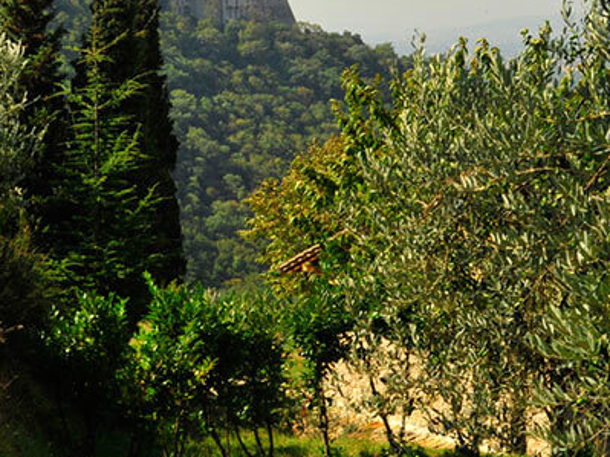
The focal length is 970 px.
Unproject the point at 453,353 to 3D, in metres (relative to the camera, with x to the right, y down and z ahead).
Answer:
(1.48, 1.26, 10.15)

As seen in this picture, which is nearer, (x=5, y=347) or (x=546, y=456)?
(x=5, y=347)

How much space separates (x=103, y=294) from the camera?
989 inches

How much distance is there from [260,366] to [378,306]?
20.3 ft

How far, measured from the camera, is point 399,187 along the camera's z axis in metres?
11.3

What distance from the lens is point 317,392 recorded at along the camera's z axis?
65.3 feet

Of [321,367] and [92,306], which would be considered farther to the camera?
[321,367]

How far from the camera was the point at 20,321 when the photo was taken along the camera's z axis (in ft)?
50.5

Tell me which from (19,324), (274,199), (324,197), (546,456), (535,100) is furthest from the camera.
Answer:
(274,199)

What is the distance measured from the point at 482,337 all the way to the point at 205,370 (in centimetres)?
715

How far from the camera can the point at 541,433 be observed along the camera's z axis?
7949mm

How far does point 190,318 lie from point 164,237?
13998 mm

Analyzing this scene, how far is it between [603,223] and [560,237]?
1477 mm

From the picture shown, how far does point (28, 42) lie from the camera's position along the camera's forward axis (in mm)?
32406

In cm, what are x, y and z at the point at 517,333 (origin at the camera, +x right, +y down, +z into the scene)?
(203, 101, 974)

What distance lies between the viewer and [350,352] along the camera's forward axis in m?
20.2

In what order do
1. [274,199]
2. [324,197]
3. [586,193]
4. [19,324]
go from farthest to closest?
1. [274,199]
2. [324,197]
3. [19,324]
4. [586,193]

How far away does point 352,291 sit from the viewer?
42.0 ft

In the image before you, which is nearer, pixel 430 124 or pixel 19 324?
pixel 430 124

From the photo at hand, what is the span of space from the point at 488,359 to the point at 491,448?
39.7ft

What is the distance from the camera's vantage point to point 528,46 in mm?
11348

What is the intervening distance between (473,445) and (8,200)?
1430 centimetres

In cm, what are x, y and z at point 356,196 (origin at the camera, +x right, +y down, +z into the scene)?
(74, -47, 1417)
